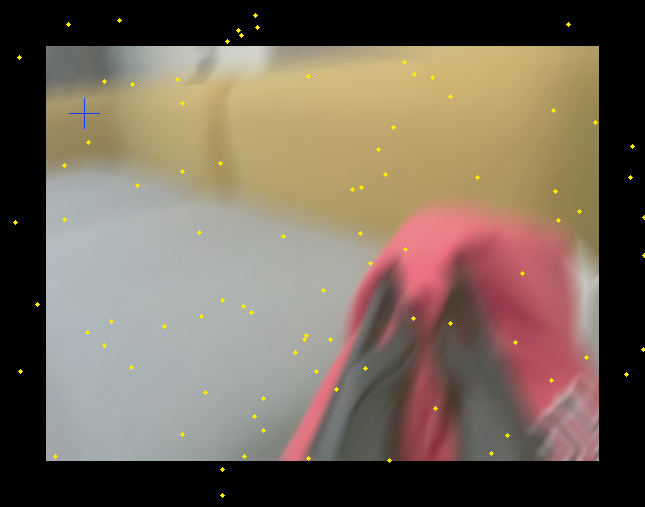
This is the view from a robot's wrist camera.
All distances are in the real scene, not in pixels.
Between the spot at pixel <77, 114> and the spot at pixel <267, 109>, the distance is 1.573 meters.
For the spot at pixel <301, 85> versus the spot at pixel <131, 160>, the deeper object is the spot at pixel <131, 160>.
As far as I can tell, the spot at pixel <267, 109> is 1.314 meters from the camera.
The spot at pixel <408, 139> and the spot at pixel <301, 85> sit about 0.401 meters from each other.
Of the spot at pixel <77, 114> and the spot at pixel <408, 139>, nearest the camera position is the spot at pixel <408, 139>.
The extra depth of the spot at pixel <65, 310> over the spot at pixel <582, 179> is 0.208 meters.
